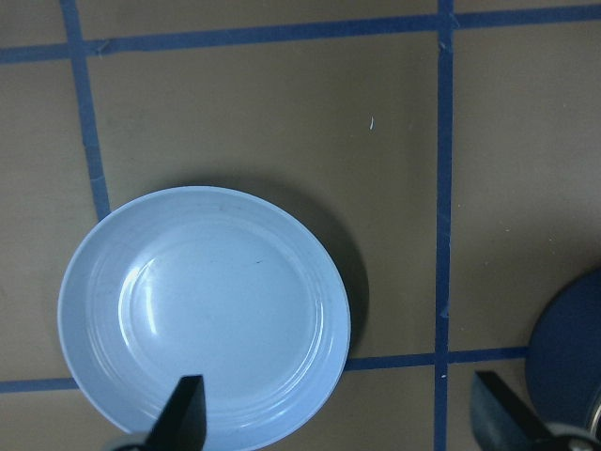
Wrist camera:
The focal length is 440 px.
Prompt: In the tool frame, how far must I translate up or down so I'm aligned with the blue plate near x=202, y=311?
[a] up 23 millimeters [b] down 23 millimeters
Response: b

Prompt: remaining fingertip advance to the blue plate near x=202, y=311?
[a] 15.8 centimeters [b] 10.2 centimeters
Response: a

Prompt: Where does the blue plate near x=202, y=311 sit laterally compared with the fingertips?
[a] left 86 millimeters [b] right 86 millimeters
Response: a

